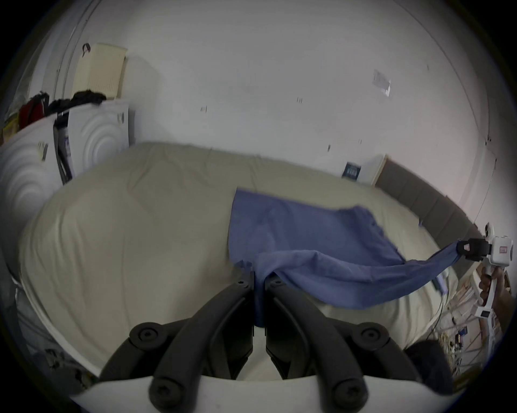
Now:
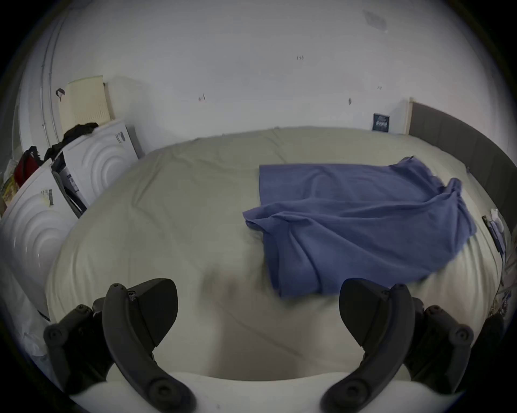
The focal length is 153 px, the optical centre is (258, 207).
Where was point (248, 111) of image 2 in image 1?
[239, 133]
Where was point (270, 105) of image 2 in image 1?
[258, 134]
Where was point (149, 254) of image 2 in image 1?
[147, 232]
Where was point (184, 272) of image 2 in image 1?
[175, 247]
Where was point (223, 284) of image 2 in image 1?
[201, 258]
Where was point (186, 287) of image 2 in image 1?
[176, 257]
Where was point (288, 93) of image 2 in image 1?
[276, 128]
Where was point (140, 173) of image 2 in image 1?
[134, 162]
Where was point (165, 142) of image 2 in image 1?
[158, 136]
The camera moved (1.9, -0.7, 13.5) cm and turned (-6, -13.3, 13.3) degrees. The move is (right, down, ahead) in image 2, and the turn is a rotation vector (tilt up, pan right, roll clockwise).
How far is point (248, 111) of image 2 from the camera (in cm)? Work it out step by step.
Same point in image 1: (239, 133)
Lens distortion: too large to triangulate
Estimated depth: about 84.0 cm
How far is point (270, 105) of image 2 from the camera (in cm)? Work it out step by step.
Same point in image 1: (258, 134)
Lens distortion: too large to triangulate
Estimated depth: about 81.3 cm
